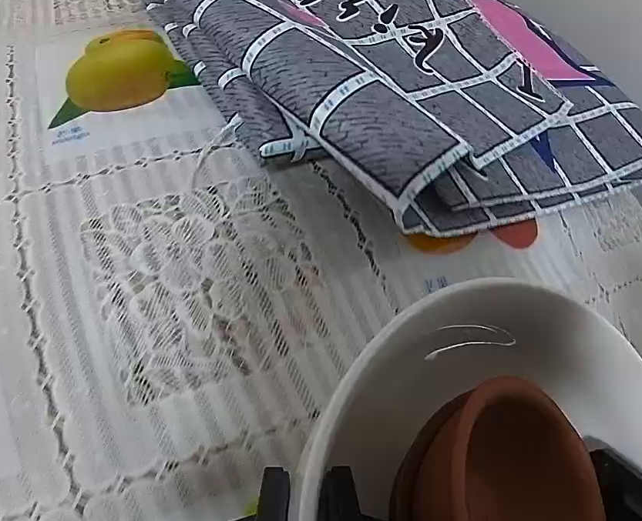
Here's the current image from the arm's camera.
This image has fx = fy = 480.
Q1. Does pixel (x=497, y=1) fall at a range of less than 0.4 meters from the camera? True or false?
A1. True

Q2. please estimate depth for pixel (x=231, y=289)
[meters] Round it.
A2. 0.16 meters

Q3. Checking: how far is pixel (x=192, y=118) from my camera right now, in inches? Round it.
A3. 8 inches

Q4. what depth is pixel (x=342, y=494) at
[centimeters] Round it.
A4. 8 centimeters

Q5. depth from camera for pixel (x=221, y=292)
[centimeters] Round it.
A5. 16 centimeters

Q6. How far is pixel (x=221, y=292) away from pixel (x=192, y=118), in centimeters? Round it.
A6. 9 centimeters

